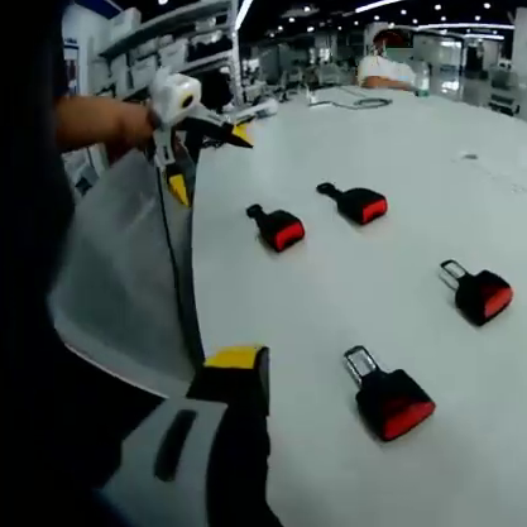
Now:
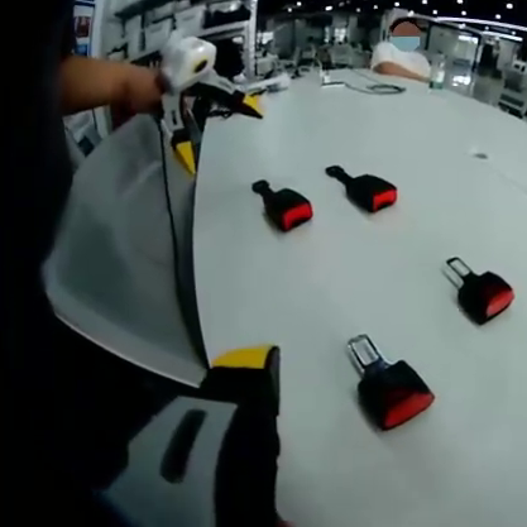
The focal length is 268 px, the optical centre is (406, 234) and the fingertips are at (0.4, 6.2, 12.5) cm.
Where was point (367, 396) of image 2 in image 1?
[365, 406]
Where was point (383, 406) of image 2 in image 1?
[382, 416]
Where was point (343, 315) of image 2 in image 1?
[339, 326]
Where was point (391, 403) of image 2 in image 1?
[390, 413]
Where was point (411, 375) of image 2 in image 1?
[410, 385]
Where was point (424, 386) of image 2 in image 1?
[423, 394]
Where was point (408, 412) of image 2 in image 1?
[409, 422]
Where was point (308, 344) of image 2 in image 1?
[306, 357]
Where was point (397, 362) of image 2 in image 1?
[395, 371]
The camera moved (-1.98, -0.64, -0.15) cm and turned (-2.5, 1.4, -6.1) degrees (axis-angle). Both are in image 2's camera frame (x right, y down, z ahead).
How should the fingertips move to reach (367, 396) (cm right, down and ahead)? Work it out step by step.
Same point in image 1: (365, 406)
Lens distortion: too large to triangulate
Depth: about 18.5 cm
Right of the camera: about -3.2 cm
Down from the camera: about 13.0 cm
From the fingertips = (right, down, depth) - fingertips = (-3.2, 13.0, 18.5) - (0.4, 6.2, 12.5) = (-3.6, 6.8, 6.0) cm
Between the fingers? no
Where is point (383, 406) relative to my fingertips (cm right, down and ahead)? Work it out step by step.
Same point in image 1: (382, 416)
Lens distortion: too large to triangulate
Depth: about 17.2 cm
Right of the camera: about -1.8 cm
Down from the camera: about 13.0 cm
From the fingertips = (right, down, depth) - fingertips = (-1.8, 13.0, 17.2) - (0.4, 6.2, 12.5) = (-2.2, 6.8, 4.7) cm
Between the fingers? no
